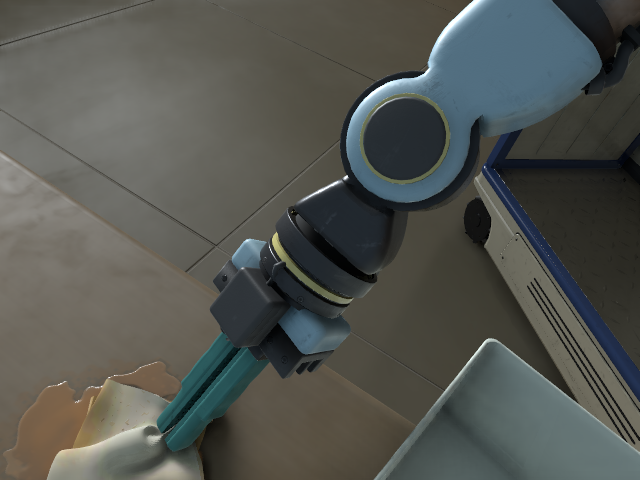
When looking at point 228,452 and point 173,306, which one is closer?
point 228,452

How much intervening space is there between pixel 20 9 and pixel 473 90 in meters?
1.475

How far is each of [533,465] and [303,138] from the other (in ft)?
2.926

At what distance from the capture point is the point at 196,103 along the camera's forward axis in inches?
44.22

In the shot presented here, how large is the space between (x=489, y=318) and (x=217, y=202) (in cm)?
55.9

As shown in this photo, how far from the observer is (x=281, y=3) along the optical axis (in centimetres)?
162.9

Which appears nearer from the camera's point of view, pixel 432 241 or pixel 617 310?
pixel 617 310

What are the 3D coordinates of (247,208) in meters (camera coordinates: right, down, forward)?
(-0.143, -0.062, 0.916)

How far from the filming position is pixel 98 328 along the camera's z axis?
1.240 ft

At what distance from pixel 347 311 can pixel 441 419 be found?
1.379 ft

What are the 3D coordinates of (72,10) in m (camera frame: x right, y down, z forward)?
(-0.700, -0.649, 1.310)

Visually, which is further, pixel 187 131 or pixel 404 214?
pixel 187 131

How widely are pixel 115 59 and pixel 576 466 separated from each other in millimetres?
1273

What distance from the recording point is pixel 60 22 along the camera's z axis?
125.4 centimetres

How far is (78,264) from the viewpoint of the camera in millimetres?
415

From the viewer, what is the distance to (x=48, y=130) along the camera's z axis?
95.7cm

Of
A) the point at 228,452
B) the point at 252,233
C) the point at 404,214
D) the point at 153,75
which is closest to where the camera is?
the point at 404,214

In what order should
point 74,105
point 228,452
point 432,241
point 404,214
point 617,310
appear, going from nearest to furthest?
point 404,214 → point 228,452 → point 617,310 → point 432,241 → point 74,105

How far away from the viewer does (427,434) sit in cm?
36.8

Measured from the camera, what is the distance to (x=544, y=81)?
21.0 centimetres

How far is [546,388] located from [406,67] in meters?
1.344

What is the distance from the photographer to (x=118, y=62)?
117.8cm

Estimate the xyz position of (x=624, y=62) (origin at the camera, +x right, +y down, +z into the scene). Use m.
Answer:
(0.144, -0.084, 0.219)
